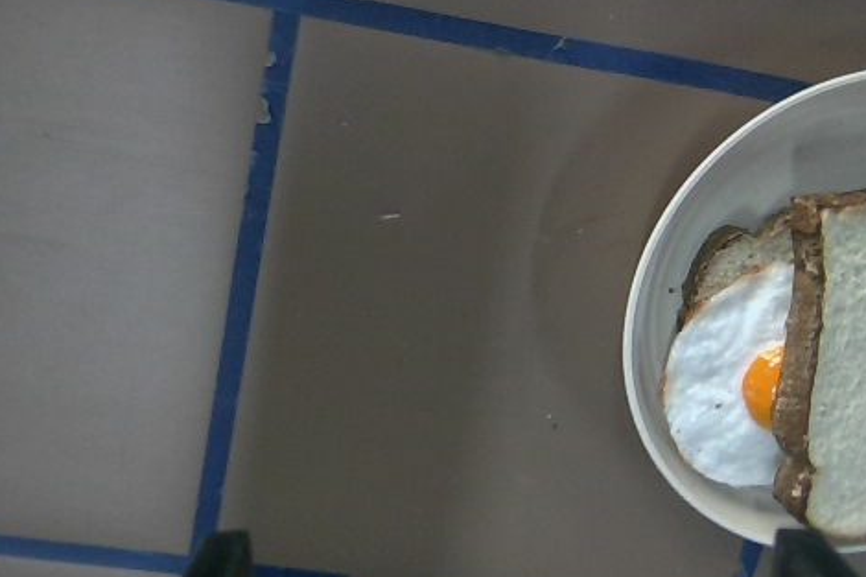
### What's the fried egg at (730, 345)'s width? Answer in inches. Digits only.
1.7

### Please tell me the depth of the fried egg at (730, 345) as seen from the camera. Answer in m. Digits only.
0.332

